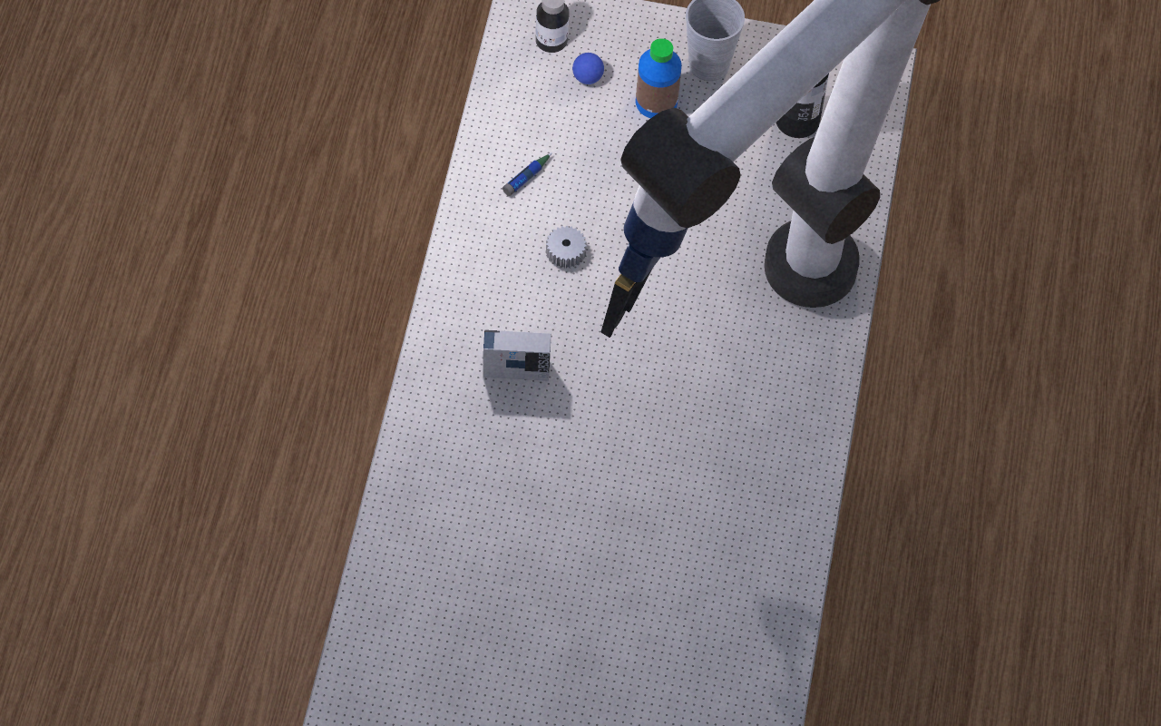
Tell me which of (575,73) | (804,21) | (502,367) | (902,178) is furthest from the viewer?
(902,178)

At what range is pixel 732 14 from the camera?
3.86 metres

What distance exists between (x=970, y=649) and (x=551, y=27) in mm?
1101

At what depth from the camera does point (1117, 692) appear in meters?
4.16

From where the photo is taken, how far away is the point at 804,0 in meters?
4.76

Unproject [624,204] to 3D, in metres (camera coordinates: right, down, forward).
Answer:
(0.058, -0.209, 3.802)

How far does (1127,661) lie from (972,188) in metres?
0.83

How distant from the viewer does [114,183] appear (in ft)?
14.86

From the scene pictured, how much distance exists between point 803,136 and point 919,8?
1.920 feet

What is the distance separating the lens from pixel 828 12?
10.561 ft

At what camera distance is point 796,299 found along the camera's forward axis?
12.198ft

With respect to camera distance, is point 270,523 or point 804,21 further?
point 270,523

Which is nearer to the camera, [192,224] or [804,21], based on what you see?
[804,21]

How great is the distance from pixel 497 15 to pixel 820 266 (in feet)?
1.99

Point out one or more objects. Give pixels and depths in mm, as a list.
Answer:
- bottle [658, 79]: 3796 mm
- gear [566, 247]: 3741 mm

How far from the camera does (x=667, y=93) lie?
382.4 cm

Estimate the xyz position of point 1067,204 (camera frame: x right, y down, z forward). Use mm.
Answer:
(772, -251, 4574)

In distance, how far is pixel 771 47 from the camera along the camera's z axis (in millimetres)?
3229
